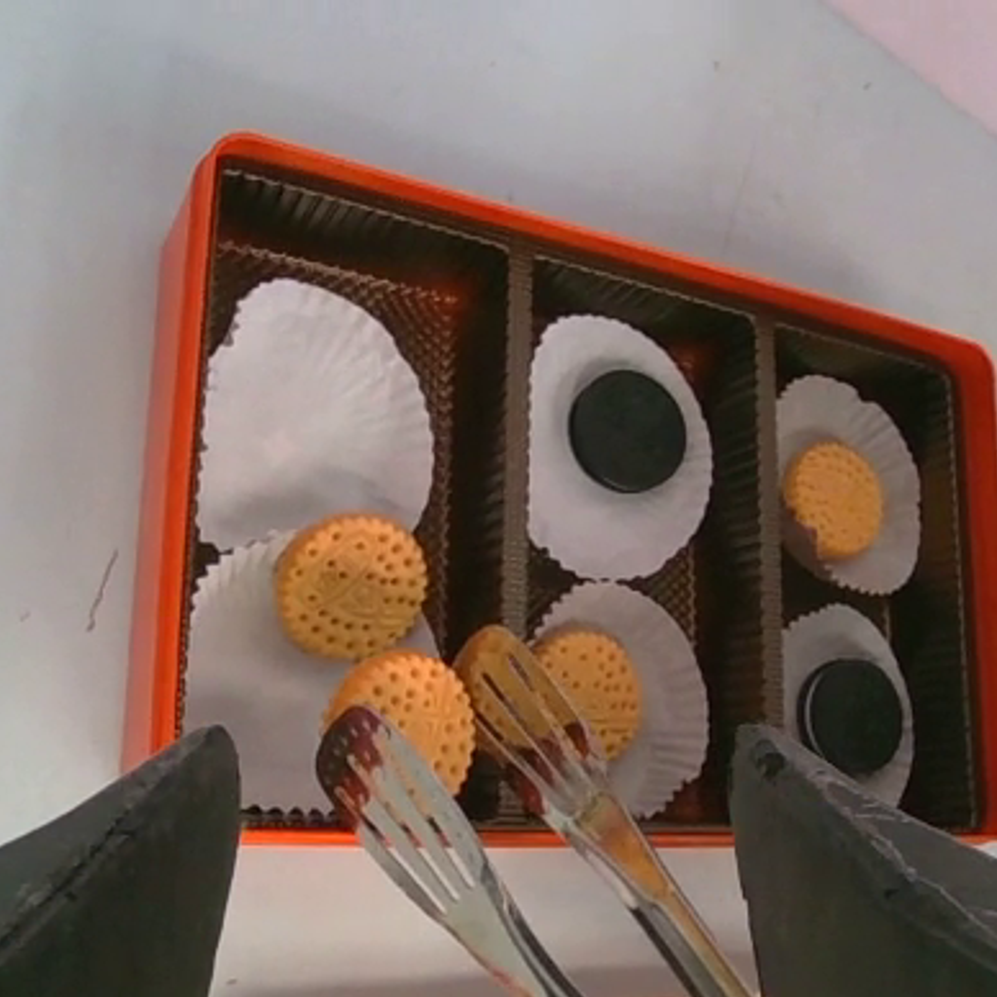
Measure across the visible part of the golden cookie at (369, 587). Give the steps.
Real size: about 4.9 cm
Edges: (276, 587), (425, 587)
Size in pixels = 425 - 276 = 149 px
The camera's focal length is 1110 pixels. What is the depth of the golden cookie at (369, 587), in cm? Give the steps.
Depth = focal length * real size / size in pixels = 1110 * 4.9 / 149 = 36.5 cm
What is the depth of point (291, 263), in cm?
37.6
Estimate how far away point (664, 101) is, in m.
0.471
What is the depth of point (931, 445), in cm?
46.8
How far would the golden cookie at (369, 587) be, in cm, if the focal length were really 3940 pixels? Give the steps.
Depth = focal length * real size / size in pixels = 3940 * 4.9 / 149 = 129.6 cm
